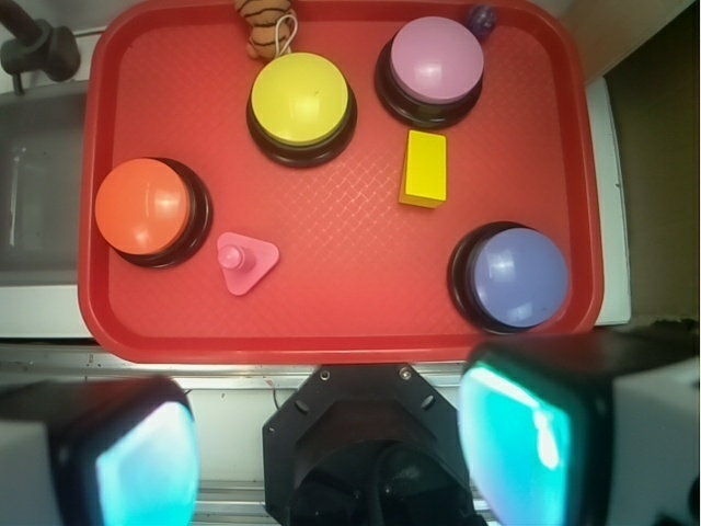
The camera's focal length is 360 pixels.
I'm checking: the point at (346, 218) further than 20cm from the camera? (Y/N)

Y

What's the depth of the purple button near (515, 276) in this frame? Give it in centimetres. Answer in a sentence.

Seen from the camera, the purple button near (515, 276) lies at a depth of 25.1cm.

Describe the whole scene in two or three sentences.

A red tray holds four round push buttons with dark bases, topped in orange, yellow, pinkish purple and bluish purple. Among them are a yellow block and a pink triangular piece, with a brown striped object on a white cord and a small dark ball near the top edge. Dark gripper parts with glowing blue-green faces show at the bottom of the view.

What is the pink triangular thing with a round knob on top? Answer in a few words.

A pink knobbed triangle piece

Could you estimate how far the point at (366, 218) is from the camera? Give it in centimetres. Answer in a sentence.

From the look of it, the point at (366, 218) is 29.0cm from the camera.

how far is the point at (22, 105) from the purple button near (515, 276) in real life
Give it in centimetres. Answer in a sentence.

A string stretched from the purple button near (515, 276) to the point at (22, 105) would measure 43.9cm.

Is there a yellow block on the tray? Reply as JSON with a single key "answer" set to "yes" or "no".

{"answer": "yes"}

